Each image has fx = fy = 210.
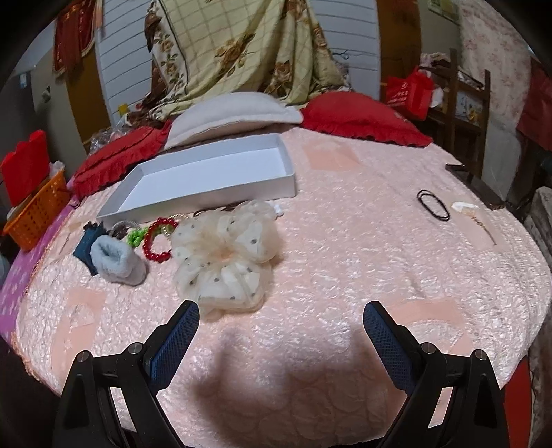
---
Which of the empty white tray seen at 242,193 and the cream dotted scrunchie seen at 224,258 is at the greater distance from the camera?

the empty white tray

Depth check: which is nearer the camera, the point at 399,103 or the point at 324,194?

It's the point at 324,194.

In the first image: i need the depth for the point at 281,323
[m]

It's about 0.163 metres away.

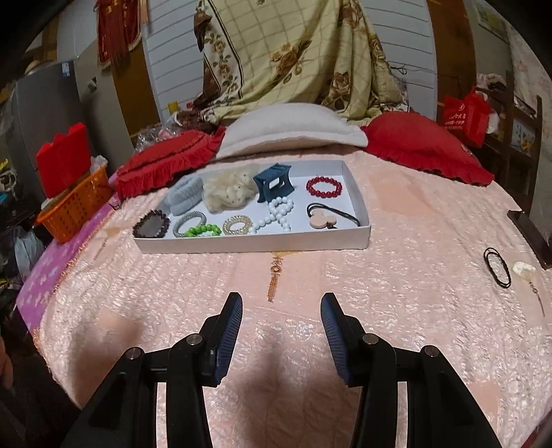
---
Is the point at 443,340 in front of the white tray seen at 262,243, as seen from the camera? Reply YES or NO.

YES.

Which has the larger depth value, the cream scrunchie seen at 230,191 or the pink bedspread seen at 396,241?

The cream scrunchie sits farther back.

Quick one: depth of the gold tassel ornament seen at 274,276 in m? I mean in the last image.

About 0.231 metres.

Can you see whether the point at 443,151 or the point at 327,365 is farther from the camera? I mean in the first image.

I think the point at 443,151.

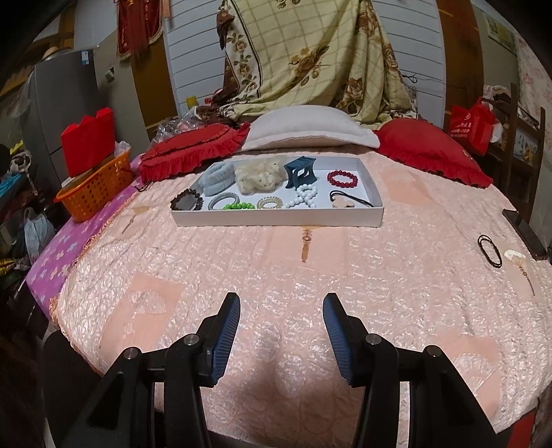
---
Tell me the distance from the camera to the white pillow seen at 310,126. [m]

Approximately 0.502 metres.

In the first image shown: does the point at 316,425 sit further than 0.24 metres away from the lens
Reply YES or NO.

NO.

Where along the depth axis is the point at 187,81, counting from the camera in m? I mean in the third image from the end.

The camera is 0.791 metres from the point at 187,81.

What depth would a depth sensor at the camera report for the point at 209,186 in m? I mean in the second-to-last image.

Maybe 0.356 metres.

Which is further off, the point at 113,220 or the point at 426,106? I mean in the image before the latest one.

The point at 426,106 is farther.

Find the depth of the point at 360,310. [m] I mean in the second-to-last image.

The camera is 0.184 metres from the point at 360,310.

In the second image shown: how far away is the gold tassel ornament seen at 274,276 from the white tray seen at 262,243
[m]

It's about 0.043 metres.

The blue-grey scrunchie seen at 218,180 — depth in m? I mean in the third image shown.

Depth: 0.394 metres.

